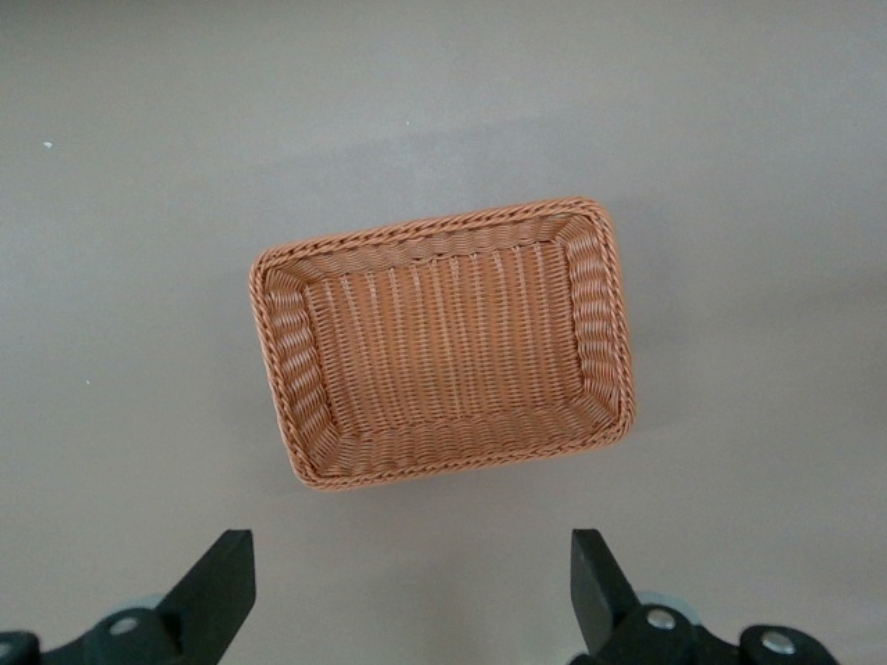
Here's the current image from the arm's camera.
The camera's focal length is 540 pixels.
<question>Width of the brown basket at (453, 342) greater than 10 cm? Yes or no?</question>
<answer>yes</answer>
